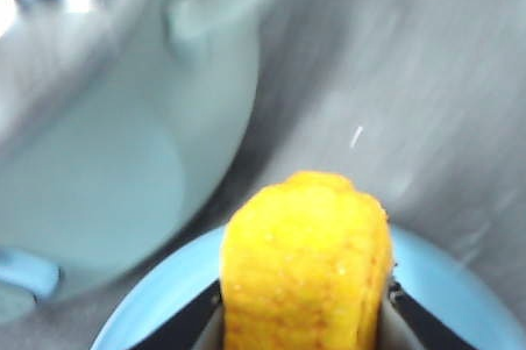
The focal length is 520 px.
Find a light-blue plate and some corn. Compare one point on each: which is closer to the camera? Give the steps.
Light-blue plate: at (441, 285), depth ≈ 23.0 cm
Corn: at (307, 262), depth ≈ 10.4 cm
Comparison: 10.4 < 23.0
Answer: corn
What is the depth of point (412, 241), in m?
0.233
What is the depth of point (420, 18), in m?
0.293
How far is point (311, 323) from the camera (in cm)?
10.1
